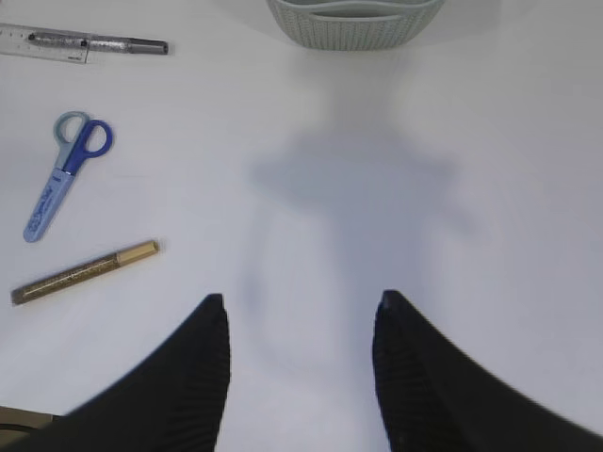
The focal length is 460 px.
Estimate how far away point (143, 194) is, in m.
0.416
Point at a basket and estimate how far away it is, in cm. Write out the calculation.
Position in the image: (352, 24)
Endpoints: (278, 25), (426, 25)
Size in pixels = 426 − 278 = 148 px
True size ≈ 12.3 cm
Depth = focal length × true size / size in pixels = 460 × 12.3 / 148 = 38.2 cm
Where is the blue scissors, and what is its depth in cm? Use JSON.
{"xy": [65, 173], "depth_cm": 41.4}
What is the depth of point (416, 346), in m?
0.089
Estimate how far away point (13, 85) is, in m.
0.436
